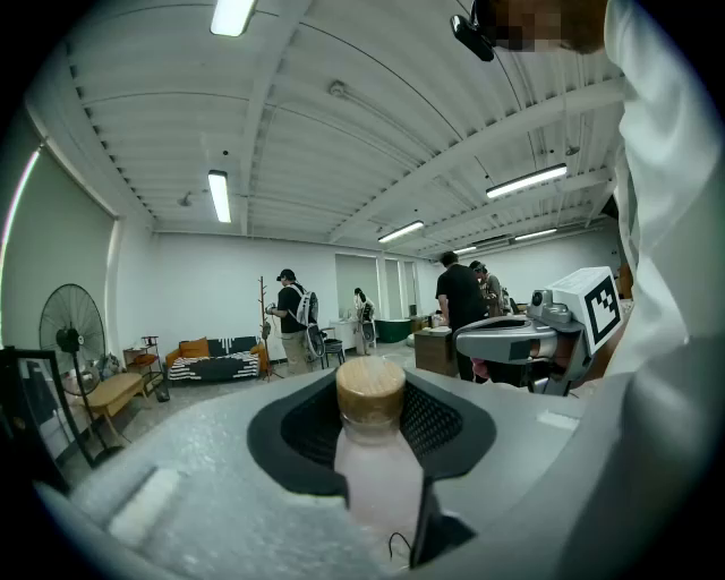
> Which one is farther, camera-wise: the spot at (420, 199) or the backpack @ (312, 306)?
The spot at (420, 199)
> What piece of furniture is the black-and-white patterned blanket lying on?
The patterned blanket is on the sofa.
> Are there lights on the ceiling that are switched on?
Yes, several are lit.
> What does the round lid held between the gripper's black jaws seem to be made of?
It seems to be made of wood.
